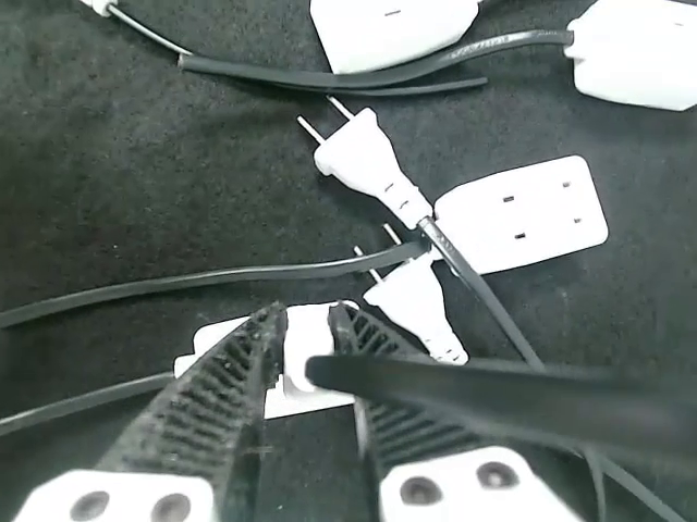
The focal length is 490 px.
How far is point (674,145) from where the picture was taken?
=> Approximately 18.7 cm.
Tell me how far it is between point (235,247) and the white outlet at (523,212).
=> Approximately 9.1 cm.
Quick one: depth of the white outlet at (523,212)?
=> Approximately 15.4 cm.
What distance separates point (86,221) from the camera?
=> Approximately 15.4 cm.
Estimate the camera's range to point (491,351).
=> Approximately 16.6 cm.
